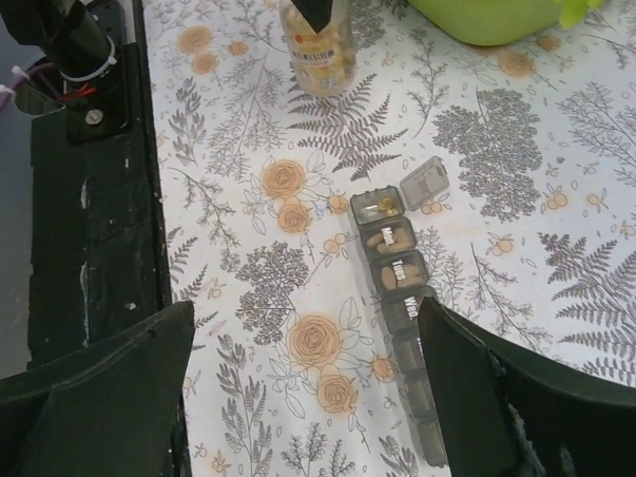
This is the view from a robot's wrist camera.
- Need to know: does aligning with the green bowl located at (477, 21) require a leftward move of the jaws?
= no
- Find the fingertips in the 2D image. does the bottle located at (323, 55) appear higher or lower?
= higher
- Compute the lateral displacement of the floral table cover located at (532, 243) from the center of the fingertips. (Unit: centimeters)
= right 17.1
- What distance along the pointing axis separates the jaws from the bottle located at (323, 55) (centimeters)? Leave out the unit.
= 22.9
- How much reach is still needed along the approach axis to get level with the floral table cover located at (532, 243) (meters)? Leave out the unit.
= 0.131
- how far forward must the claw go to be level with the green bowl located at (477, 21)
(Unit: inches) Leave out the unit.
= 11.8
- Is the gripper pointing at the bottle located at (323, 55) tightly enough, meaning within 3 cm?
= yes
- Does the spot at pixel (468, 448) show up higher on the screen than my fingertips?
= no
